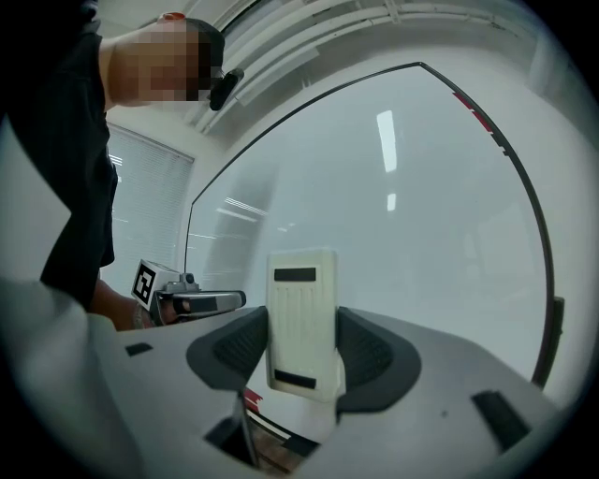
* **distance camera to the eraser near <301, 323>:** 8.7 centimeters
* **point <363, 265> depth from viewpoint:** 19.5 centimeters
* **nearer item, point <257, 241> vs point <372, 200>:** point <372, 200>
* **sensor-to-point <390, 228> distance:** 18.1 centimeters
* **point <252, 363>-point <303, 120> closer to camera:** point <252, 363>
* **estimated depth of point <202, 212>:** 61.2 centimeters
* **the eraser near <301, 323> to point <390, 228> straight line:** 17.3 centimeters
